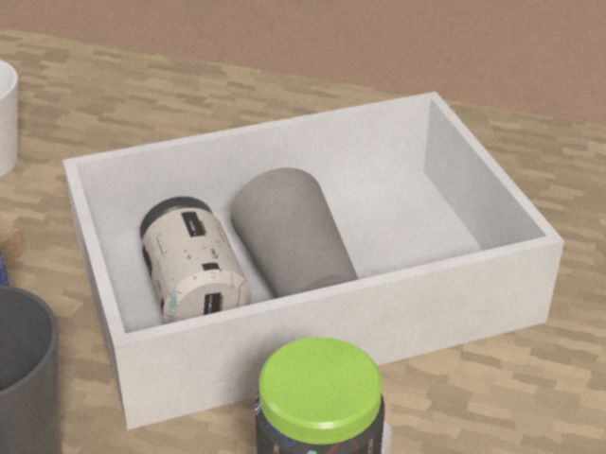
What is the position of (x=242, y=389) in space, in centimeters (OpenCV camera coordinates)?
(-3.9, 10.5, 64.1)

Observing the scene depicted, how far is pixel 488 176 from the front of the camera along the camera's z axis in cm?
72.7

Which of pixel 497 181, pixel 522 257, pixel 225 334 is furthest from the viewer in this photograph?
pixel 497 181

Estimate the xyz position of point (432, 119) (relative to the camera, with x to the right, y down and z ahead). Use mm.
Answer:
(104, -87, 802)

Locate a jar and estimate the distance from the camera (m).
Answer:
(190,260), 0.658 m

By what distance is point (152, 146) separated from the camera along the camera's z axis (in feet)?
2.433

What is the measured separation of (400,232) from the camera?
778 mm

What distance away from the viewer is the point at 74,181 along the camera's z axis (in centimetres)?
70.7

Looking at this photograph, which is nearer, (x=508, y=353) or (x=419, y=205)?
(x=508, y=353)

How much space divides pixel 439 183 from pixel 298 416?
395mm

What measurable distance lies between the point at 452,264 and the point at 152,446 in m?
0.221

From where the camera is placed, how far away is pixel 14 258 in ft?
2.466

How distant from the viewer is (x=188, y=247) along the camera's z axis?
26.30 inches

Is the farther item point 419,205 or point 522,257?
point 419,205

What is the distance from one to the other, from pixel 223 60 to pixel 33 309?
229.9 centimetres

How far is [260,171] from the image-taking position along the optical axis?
30.87 inches

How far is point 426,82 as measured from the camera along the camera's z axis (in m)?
2.714

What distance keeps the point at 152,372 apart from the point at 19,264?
200mm
